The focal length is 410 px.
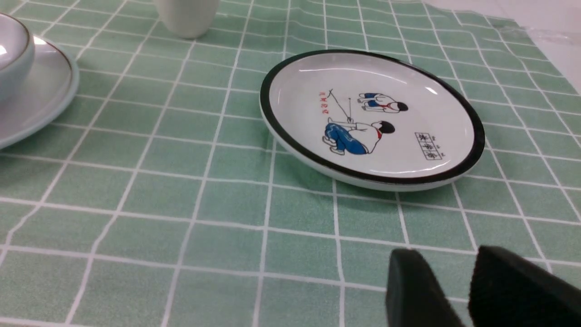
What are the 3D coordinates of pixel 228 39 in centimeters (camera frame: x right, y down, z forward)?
(-7.8, -14.6, 45.8)

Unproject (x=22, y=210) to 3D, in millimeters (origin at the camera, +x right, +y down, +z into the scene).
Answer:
(-174, 24, 259)

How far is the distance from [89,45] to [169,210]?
23.6 cm

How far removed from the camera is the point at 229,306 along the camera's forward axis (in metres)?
0.232

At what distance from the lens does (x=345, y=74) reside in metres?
0.418

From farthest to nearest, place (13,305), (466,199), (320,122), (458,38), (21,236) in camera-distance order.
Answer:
(458,38) > (320,122) > (466,199) > (21,236) > (13,305)

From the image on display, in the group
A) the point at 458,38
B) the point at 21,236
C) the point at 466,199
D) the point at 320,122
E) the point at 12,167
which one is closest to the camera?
the point at 21,236

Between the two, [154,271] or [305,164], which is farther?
[305,164]

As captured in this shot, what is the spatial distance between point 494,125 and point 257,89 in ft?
0.768

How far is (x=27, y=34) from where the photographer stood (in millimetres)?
312

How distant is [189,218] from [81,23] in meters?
0.295

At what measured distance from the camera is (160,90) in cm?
37.2

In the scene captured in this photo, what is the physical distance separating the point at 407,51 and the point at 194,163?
0.314 meters

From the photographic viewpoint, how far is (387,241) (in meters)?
0.283

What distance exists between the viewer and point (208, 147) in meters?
0.325

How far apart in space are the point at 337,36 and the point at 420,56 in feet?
0.333

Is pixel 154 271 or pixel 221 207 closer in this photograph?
pixel 154 271

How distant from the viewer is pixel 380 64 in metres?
0.425

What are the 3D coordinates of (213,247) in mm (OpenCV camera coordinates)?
(-54, 48, 259)

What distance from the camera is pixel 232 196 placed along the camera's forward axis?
0.292m

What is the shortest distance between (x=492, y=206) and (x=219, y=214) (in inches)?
8.24

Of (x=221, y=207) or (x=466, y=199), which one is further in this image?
(x=466, y=199)

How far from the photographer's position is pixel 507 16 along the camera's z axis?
2.069ft
